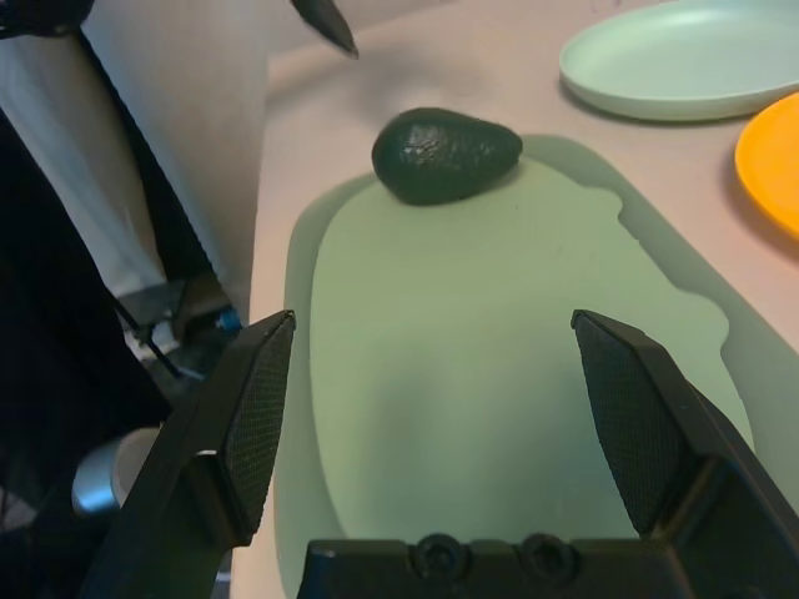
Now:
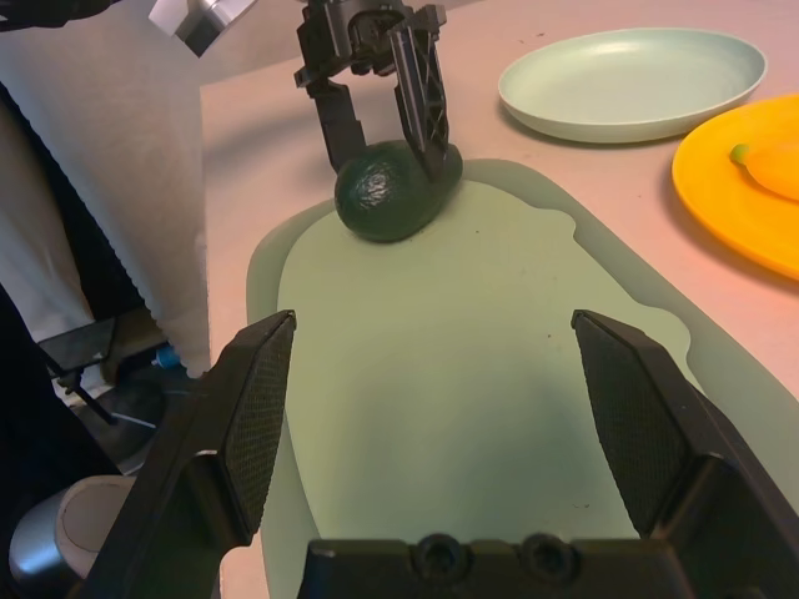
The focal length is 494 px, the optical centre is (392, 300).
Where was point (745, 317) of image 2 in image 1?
[795, 310]
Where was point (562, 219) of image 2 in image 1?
[609, 198]
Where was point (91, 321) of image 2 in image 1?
[164, 281]
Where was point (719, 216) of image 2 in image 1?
[781, 201]
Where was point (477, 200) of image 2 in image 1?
[523, 176]
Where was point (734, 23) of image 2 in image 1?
out of view
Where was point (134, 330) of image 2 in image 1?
[201, 291]
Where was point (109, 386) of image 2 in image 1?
[177, 343]
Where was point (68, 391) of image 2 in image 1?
[141, 344]
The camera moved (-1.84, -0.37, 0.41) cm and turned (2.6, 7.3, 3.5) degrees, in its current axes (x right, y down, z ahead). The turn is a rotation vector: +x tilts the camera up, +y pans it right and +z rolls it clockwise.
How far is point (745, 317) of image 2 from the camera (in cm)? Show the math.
Same point in image 1: (795, 310)
Lens distortion: small
Corrected for the turn = (795, 310) rotated by (-2.6, -7.3, -3.5) degrees = (700, 310)
Disparity in x = 700 - 745 = -45 px
Pixels from centre = 700 - 392 = 308 px
Depth = (focal length * move right - pixels from centre * move ahead) / disparity = (494 * (-1.84) - 308 * 0.41) / (-45) = (-908.96 - 126.28) / (-45) = -1035.24 / (-45) = 23.0 cm
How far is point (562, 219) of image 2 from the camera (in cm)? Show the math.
Same point in image 1: (609, 198)
Lens distortion: small
Corrected for the turn = (609, 198) rotated by (-2.6, -7.3, -3.5) degrees = (531, 215)
Disparity in x = 531 - 562 = -31 px
Pixels from centre = 531 - 392 = 139 px
Depth = (focal length * move right - pixels from centre * move ahead) / disparity = (494 * (-1.84) - 139 * 0.41) / (-31) = (-908.96 - 56.99) / (-31) = -965.95 / (-31) = 31.2 cm
